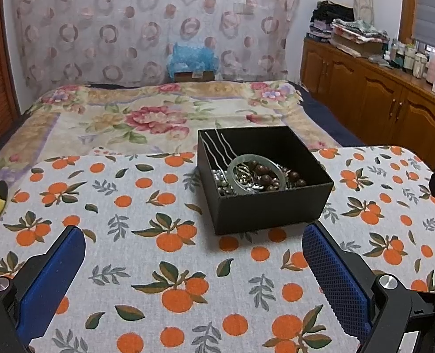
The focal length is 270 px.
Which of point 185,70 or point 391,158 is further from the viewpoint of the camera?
point 185,70

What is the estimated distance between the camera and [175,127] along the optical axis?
1.056m

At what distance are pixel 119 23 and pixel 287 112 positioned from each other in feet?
4.627

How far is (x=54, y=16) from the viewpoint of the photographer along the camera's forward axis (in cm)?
149.8

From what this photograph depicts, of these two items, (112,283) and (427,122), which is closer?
(112,283)

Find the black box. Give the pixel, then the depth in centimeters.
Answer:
[265, 203], 26.4 centimeters

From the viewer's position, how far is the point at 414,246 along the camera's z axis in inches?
10.66

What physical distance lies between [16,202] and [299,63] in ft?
7.873

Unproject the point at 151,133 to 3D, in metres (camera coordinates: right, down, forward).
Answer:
(-0.249, -0.163, 1.008)

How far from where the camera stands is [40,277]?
0.069 m

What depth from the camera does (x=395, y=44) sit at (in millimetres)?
1495

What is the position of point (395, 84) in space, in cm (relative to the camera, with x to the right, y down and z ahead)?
(104.6, -49.4, 126.4)

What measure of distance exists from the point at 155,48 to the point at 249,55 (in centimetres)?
76.2

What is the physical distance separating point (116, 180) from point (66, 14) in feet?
6.386

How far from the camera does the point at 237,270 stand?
0.250 m

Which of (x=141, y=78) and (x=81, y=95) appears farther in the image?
(x=141, y=78)

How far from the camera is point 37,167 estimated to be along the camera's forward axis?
34.3cm

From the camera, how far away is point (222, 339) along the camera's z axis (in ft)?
0.640
